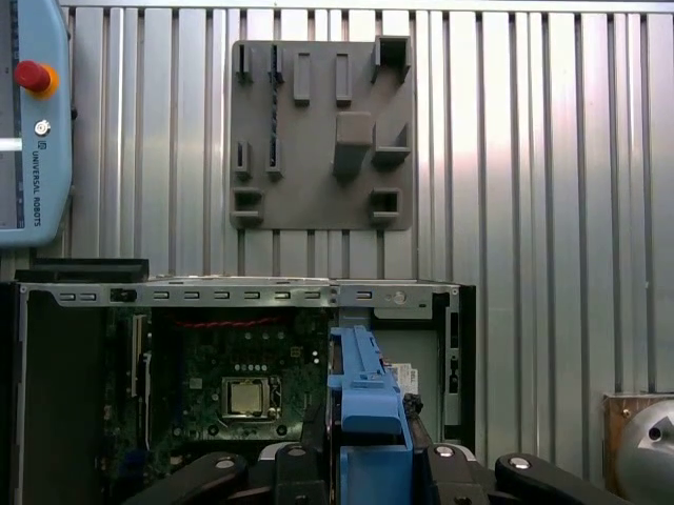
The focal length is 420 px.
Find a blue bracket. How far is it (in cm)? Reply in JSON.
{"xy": [375, 472], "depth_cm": 12.0}
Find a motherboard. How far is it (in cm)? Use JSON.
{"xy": [202, 381], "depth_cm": 45.4}
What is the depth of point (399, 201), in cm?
43.6
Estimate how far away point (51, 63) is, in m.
0.433
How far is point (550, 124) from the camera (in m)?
0.488
